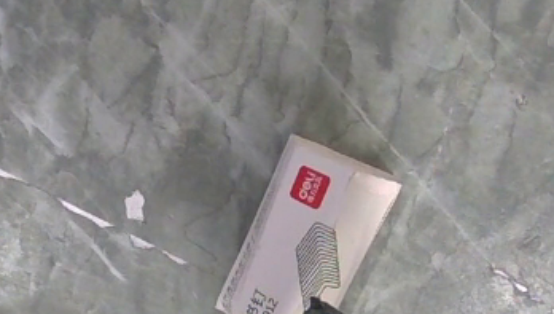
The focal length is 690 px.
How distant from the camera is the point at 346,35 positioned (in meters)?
0.184

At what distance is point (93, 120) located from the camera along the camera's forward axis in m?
0.191

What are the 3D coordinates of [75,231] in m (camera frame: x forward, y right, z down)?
(0.197, -0.060, 0.022)

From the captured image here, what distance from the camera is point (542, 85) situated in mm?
183

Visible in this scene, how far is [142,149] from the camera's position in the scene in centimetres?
19.2

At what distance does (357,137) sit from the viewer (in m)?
0.188

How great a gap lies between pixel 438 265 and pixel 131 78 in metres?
0.097

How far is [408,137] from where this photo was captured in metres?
0.187

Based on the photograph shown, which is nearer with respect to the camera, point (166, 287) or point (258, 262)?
point (258, 262)

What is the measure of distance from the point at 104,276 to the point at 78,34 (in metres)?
0.070

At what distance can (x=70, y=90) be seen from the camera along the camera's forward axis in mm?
191

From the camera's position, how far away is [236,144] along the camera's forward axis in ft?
0.623

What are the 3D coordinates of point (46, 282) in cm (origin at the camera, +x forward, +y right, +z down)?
(20.0, -7.0, 3.8)

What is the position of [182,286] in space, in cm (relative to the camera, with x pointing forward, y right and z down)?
(19.7, -2.8, 3.8)

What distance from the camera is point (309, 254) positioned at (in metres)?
0.170

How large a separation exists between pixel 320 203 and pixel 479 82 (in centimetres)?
5.1

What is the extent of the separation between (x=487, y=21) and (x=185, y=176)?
0.085 meters

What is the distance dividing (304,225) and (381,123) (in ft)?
0.119

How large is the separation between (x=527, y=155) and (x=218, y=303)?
89mm

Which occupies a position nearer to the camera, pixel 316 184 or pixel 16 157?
pixel 316 184
